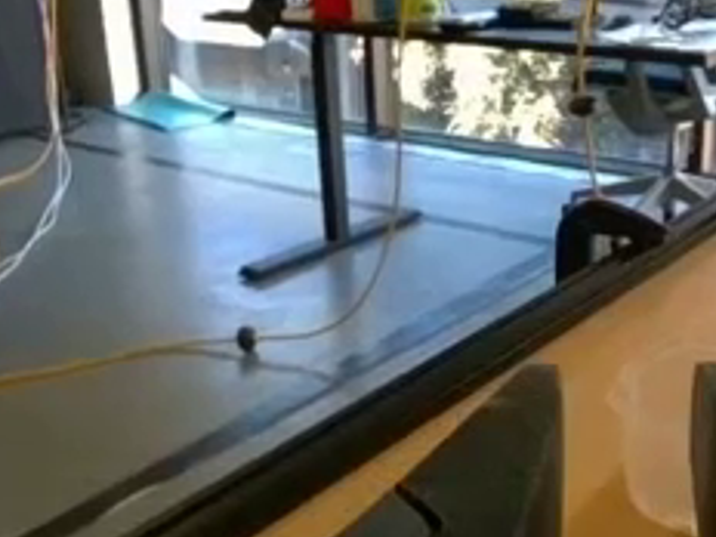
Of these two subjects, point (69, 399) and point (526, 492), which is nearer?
point (526, 492)

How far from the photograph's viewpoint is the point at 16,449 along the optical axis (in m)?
2.189

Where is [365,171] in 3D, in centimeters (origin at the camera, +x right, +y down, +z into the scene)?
(4.6, -38.4, 395.9)

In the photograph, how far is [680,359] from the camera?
1.385 ft

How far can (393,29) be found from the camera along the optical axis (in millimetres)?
2332

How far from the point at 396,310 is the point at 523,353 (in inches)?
86.87

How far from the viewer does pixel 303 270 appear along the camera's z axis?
307.3cm

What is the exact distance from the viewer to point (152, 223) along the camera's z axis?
353.9 cm

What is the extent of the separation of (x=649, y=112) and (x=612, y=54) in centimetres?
79.8

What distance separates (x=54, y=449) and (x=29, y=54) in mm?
2602

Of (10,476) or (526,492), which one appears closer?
(526,492)

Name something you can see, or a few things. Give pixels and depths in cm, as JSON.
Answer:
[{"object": "bin", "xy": [665, 445], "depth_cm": 37.5}]

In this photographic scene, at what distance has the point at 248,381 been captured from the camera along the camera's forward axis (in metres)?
2.418

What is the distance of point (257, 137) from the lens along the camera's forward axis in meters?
4.541

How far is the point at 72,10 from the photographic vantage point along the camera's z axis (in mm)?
4776

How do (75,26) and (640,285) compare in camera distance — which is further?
(75,26)

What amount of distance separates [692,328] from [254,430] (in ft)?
5.490

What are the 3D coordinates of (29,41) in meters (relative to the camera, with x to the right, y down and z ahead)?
(-1.326, -0.940, 4.328)
